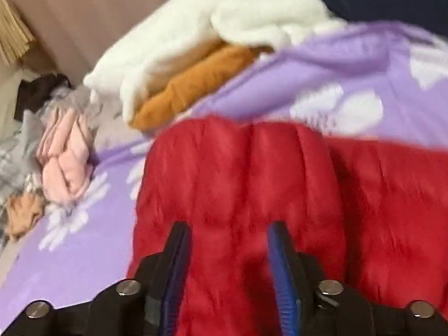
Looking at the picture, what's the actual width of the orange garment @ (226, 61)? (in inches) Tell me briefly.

Around 2.5 inches across.

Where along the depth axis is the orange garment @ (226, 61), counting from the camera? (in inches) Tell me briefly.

20.8 inches, roughly.

